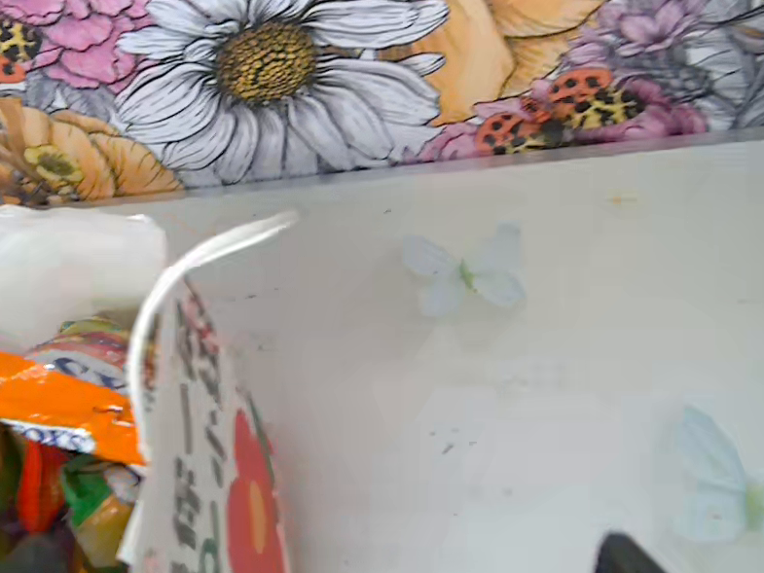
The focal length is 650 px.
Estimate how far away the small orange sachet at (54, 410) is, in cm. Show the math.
Physical size ~ 3.2 cm
Edges: (42, 444), (68, 376)
Apparent size = sqrt((68 - 42)**2 + (444 - 376)**2) = 73 px
Depth = focal length * physical size / apparent size = 650 * 3.2 / 73 = 28.5 cm
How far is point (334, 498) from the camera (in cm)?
46.1
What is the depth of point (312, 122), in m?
0.65
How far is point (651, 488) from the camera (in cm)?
41.8
